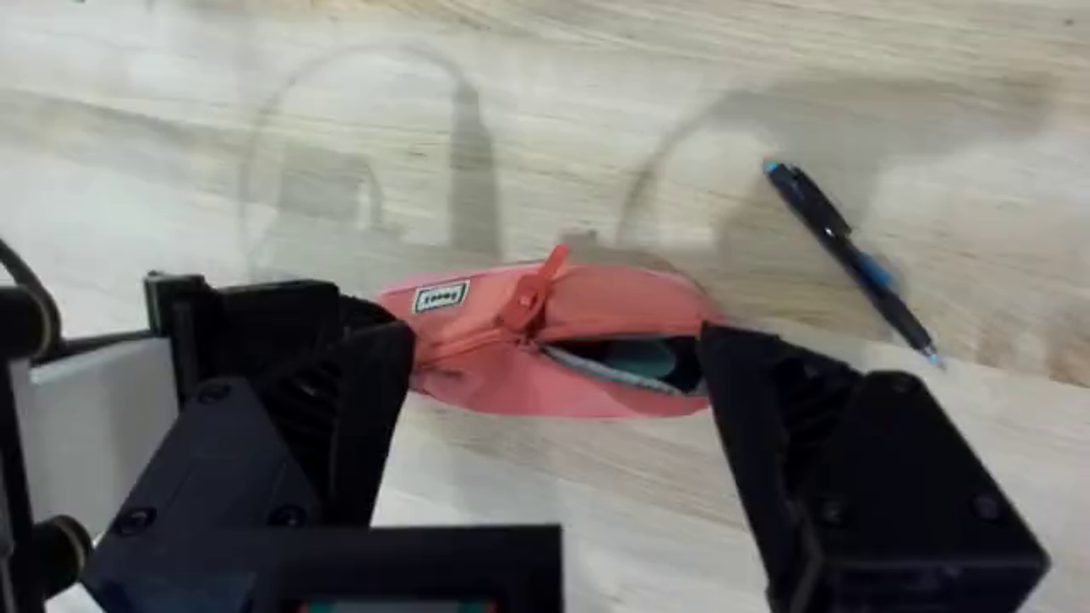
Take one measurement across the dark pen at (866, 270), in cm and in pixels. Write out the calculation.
True span ≈ 14.4 cm
Opposite edges: (774, 162), (942, 359)
Apparent span = √((942 − 774)² + (359 − 162)²) = 259 px
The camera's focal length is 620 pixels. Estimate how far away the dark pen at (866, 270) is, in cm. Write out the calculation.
Depth = focal length × true span ÷ apparent span = 620 × 14.4 ÷ 259 = 34.5 cm
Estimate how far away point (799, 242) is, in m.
0.355
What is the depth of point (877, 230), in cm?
34.4
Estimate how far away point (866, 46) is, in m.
0.332
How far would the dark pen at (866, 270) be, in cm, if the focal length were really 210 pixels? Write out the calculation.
Depth = focal length × true span ÷ apparent span = 210 × 14.4 ÷ 259 = 11.7 cm
